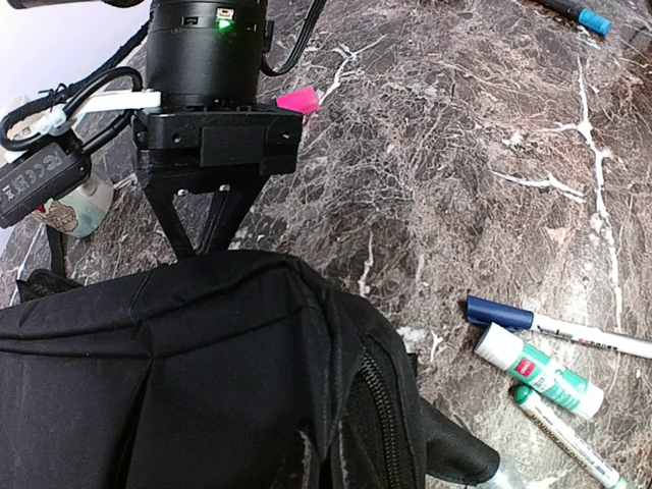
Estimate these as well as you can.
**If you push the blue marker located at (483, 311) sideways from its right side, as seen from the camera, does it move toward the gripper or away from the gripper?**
Toward the gripper

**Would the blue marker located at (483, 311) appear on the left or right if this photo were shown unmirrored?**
Right

